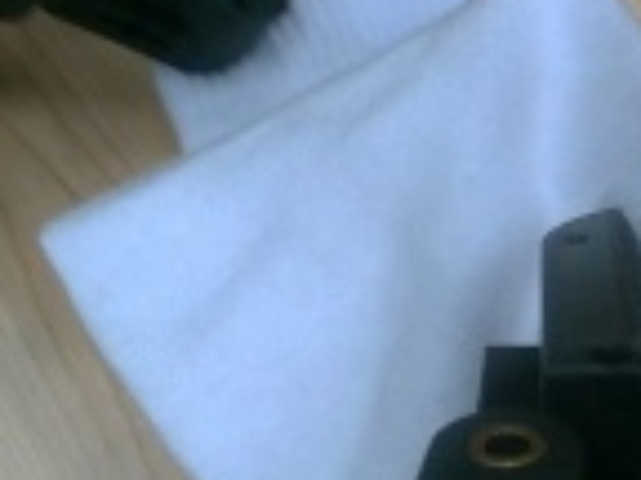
### I want to know how far pixel (95,153) is from the camera. In cm, please. Use a full sentence.
Pixel (95,153) sits 21.7 cm from the camera.

### Is pixel (175,371) or pixel (28,264) the nearer one? Use a full sentence.
Between pixel (28,264) and pixel (175,371), the nearer to the camera turns out to be pixel (175,371).

### What's the spatial distance between pixel (175,371) and pixel (224,286), in cm? Use a full sentence.
The distance from pixel (175,371) to pixel (224,286) is 1.2 cm.

### Under 5 cm from the camera, pixel (385,420)? Answer yes or no.
No

### Tell me how far into the scene pixel (224,286) sits, measured from the camera. In cm, please. Use a full sentence.
The depth of pixel (224,286) is 12.5 cm.

### From this vantage point, how far off is pixel (198,140), in cm? Use a full sentence.
Pixel (198,140) appears at a camera distance of 20.9 cm.

